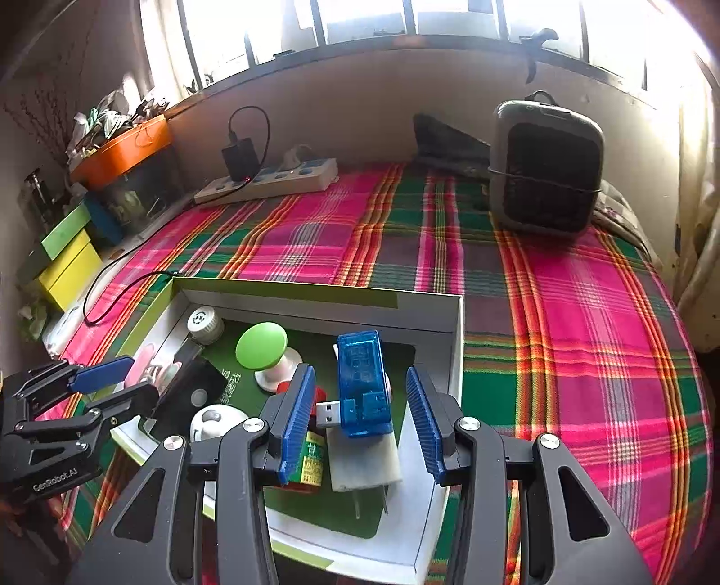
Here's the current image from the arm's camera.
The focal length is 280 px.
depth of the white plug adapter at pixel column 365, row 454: 11.2 cm
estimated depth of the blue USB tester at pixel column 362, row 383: 12.2 cm
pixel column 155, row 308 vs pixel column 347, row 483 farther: pixel column 155, row 308
